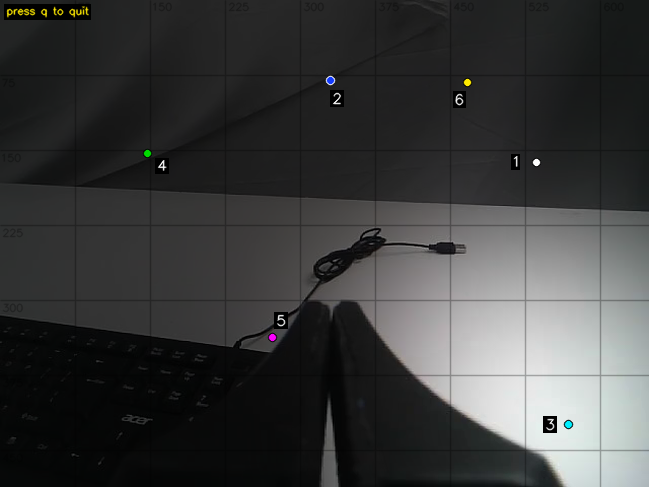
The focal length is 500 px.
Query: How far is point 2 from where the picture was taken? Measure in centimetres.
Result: Somewhere near 95.9 cm.
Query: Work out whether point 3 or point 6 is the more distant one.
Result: Looks like point 6.
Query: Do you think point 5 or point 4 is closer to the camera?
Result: Going with point 5.
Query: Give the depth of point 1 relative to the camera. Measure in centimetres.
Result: The camera is 94.0 cm from point 1.
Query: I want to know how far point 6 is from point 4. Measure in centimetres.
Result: Roughly 69.4 cm.
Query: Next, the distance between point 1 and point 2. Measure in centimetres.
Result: About 41.9 cm.
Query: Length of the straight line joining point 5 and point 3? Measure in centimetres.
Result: approx 22.5 cm
